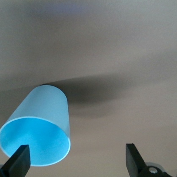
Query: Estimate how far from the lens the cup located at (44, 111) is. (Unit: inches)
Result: 6.8 inches
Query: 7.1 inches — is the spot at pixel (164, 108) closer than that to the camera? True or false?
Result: false
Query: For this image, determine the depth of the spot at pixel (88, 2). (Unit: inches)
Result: 7.1 inches
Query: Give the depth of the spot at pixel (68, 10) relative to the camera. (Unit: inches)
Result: 7.2 inches
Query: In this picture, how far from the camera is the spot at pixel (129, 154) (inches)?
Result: 5.2 inches
